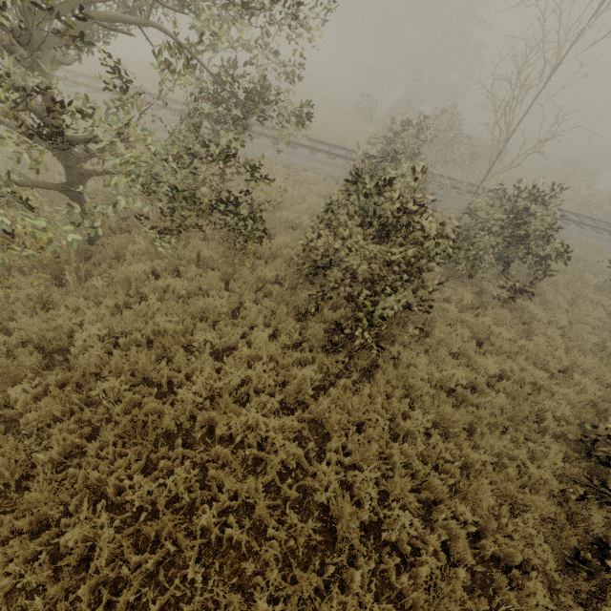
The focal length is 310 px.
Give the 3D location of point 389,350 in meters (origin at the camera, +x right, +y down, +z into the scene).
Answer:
(1.90, 1.03, 6.93)

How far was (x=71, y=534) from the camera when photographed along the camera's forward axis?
11.5 ft

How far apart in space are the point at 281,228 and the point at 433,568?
30.0 ft

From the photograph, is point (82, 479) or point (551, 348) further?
point (551, 348)

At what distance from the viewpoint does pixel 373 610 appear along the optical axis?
3.90 meters

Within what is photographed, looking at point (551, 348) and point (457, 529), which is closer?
point (457, 529)

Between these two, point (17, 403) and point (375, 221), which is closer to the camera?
point (17, 403)

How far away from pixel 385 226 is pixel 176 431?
208 inches

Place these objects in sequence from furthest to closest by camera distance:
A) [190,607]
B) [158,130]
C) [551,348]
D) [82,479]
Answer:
[158,130] > [551,348] > [82,479] > [190,607]

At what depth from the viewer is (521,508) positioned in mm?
4930

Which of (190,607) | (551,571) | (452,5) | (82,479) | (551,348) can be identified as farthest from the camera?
(452,5)

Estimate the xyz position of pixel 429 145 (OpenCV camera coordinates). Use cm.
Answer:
(854, -1104, 2109)

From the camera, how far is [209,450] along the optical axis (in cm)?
507

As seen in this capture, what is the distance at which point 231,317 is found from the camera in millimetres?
7289

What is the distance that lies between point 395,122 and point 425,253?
30.4 ft

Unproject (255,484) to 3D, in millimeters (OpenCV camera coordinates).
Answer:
(-761, 2719, 4641)

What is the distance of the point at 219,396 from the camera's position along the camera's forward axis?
17.3 feet

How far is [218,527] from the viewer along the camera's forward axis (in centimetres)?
429

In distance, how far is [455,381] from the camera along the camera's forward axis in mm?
6992

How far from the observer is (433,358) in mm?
7508

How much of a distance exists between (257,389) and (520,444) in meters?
5.59
